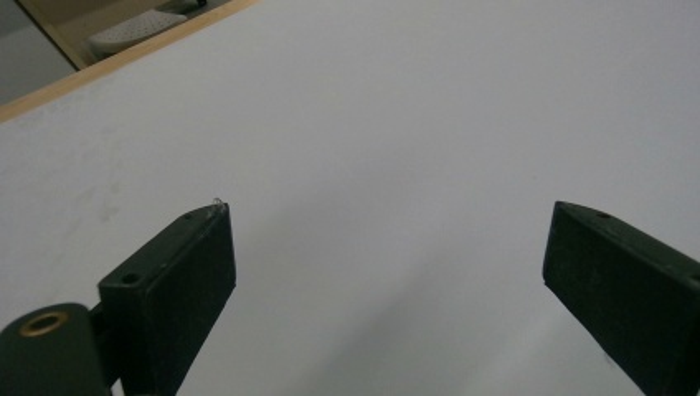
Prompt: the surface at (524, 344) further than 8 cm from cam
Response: Yes.

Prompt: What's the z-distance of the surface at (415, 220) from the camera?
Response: 18.4 cm.

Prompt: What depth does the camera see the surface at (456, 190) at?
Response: 19.0 cm.

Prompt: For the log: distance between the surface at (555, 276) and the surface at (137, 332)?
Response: 9.5 cm.

